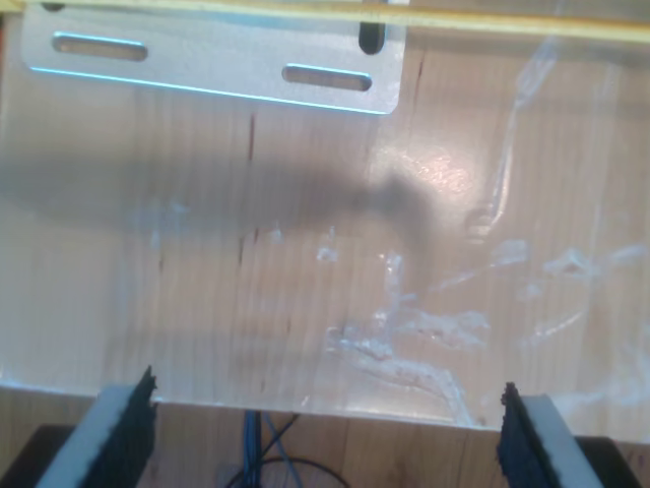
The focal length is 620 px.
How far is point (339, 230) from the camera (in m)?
0.221
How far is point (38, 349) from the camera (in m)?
0.216
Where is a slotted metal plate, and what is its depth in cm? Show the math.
Position in the image: (214, 61)
Opposite edges: (21, 32), (401, 71)
Span in the image = √((401 - 21)² + (71 - 32)²) = 382 px
Real span ≈ 12.5 cm
Depth = focal length × real span / span in the image = 620 × 12.5 / 382 = 20.3 cm
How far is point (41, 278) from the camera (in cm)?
21.4
